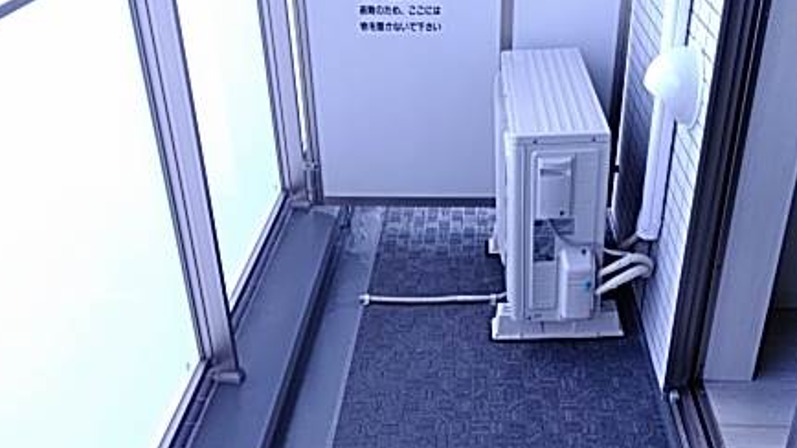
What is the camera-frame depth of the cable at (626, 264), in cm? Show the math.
Opposite edges: (602, 267), (653, 267)
Real size parallel to the image plane ≈ 14.3 cm
Size in the image = 653 − 602 = 51 px
Focal length ≈ 920 px
Depth = focal length × real size / size in the image = 920 × 14.3 / 51 = 258.0 cm
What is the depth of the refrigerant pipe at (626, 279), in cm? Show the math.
Opposite edges: (595, 291), (650, 268)
Real size parallel to the image plane ≈ 16.9 cm
Size in the image = √((650 − 595)² + (291 − 268)²) = 60 px
Depth = focal length × real size / size in the image = 920 × 16.9 / 60 = 259.1 cm
